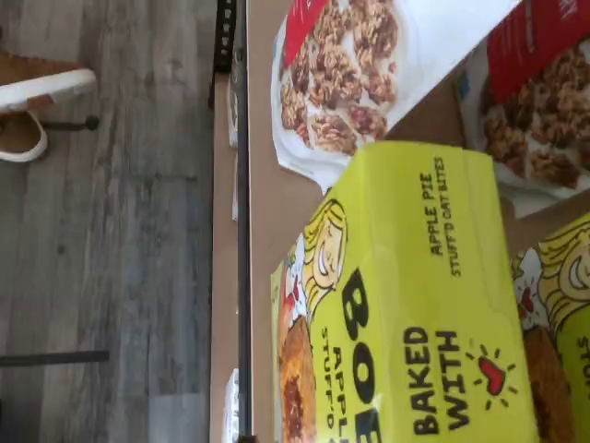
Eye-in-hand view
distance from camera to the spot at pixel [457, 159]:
7.2 inches
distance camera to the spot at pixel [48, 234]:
40.5 inches
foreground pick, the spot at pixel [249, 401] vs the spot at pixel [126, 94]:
the spot at pixel [249, 401]
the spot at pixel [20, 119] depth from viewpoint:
41.2 inches
